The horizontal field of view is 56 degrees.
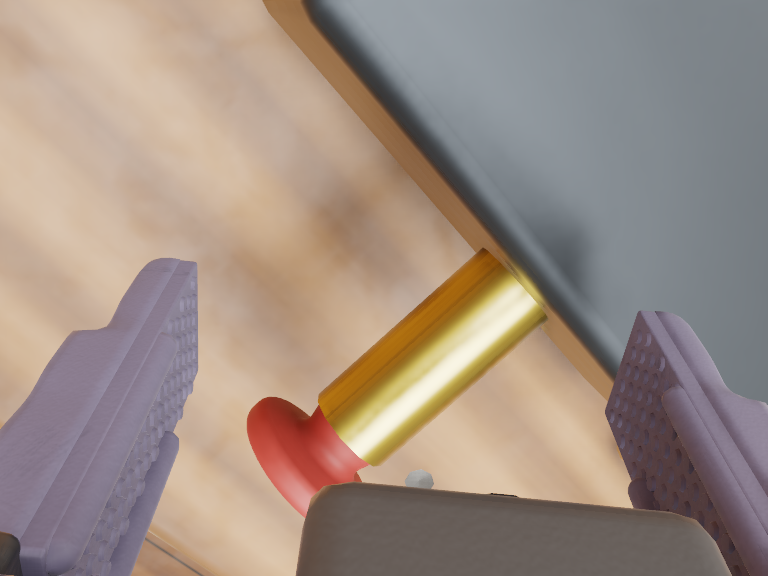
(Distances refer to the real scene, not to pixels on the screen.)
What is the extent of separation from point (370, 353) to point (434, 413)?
0.03 metres

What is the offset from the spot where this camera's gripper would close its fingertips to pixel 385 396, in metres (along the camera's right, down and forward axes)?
(-0.006, 0.021, 0.057)

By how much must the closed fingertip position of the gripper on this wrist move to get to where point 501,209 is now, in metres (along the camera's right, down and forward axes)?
(0.021, -0.029, 0.008)

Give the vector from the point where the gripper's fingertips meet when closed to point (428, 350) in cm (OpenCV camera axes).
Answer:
(0.7, 0.7, 5.6)

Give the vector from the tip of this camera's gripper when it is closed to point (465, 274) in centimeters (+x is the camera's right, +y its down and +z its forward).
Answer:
(1.8, -1.5, 6.1)

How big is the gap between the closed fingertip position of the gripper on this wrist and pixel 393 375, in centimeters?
6.0

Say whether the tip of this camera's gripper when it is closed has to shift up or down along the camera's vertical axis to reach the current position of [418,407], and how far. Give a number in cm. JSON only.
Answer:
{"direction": "down", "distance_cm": 2.4}

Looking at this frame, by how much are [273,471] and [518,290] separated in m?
0.09

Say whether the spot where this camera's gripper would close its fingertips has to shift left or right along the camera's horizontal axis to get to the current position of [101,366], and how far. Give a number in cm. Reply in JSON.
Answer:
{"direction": "left", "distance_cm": 5.0}

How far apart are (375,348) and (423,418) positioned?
0.03m

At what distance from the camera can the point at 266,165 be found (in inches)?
10.61

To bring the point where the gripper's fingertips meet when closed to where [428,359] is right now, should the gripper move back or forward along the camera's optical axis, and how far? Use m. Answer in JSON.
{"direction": "forward", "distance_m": 0.056}

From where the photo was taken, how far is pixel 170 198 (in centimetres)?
26.6

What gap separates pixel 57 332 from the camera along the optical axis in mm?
275

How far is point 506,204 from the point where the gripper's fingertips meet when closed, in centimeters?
3.8

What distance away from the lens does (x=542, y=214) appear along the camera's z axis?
0.17m

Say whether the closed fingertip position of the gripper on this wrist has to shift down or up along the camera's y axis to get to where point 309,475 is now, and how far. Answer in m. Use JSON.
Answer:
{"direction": "down", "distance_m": 0.043}

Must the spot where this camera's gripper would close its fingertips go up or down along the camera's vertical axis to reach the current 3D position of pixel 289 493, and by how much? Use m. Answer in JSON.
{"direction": "down", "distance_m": 0.047}

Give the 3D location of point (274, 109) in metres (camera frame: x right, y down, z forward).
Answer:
(-0.040, -0.065, 0.263)

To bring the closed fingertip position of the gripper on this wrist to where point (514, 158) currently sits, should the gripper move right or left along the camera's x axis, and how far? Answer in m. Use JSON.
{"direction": "right", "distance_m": 0.023}
